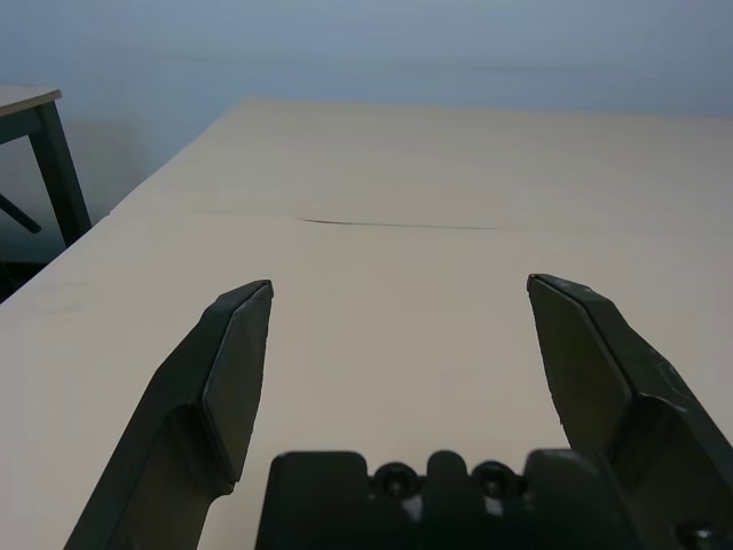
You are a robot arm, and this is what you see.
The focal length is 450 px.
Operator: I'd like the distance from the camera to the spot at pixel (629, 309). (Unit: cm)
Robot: 32.3 centimeters
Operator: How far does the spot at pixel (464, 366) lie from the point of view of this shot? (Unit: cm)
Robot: 26.5 centimeters
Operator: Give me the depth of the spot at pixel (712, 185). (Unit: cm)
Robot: 55.7 centimeters
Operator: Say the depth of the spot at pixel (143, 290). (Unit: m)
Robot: 0.311 meters
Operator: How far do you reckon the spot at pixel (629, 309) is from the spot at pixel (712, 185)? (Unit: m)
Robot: 0.363 meters
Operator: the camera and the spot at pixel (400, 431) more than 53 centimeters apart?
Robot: nope
